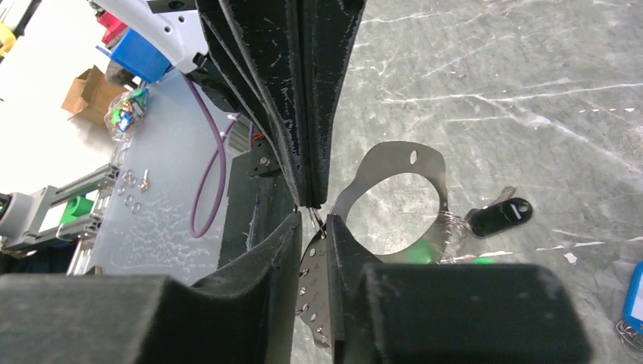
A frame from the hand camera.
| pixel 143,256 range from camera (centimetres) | 53.3 |
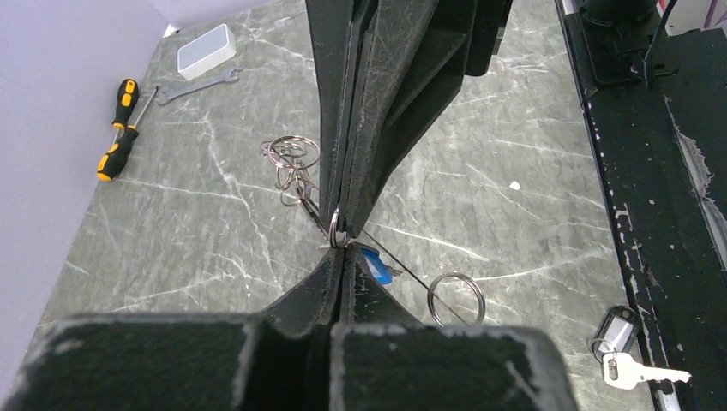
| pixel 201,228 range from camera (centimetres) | 48.3 |
